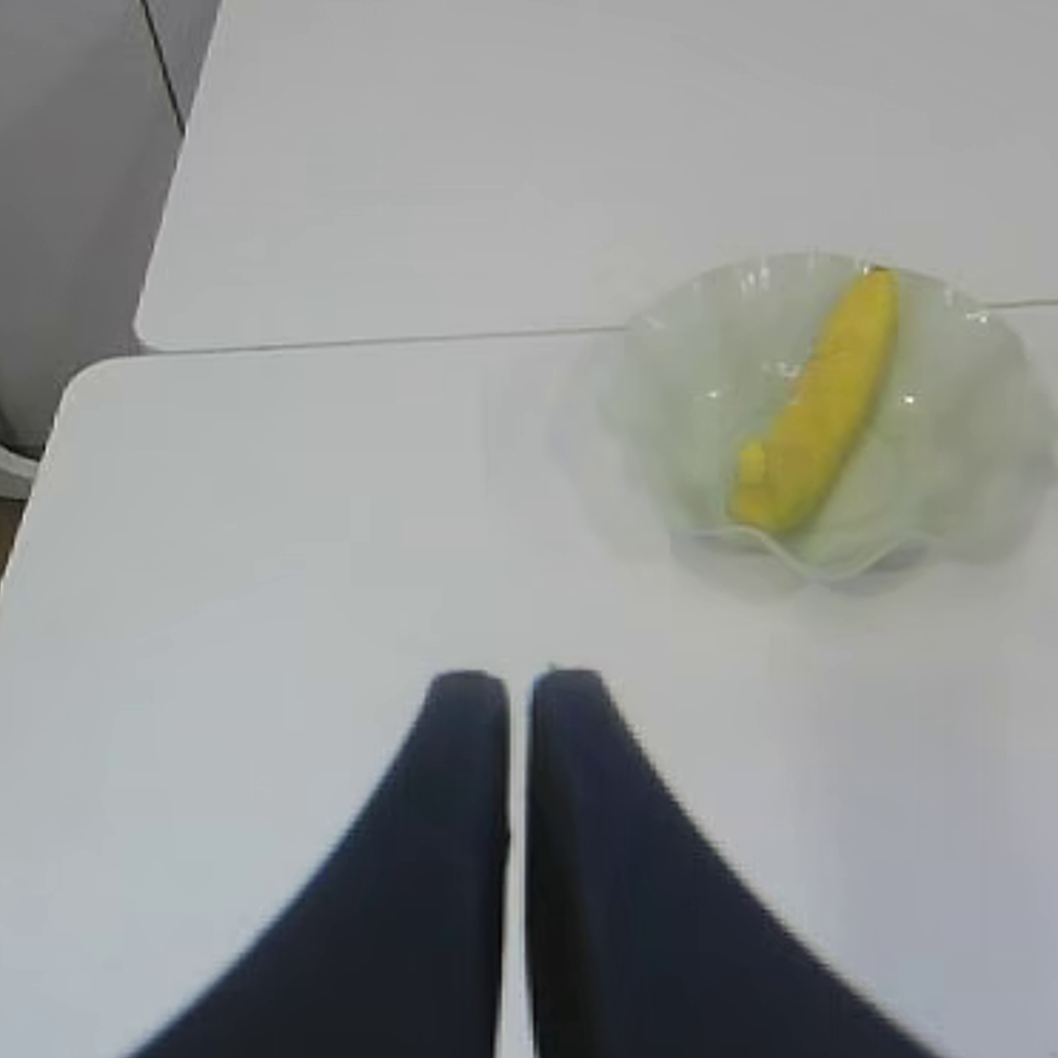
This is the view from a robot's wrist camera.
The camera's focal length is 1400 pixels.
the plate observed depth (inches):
28
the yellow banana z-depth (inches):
26
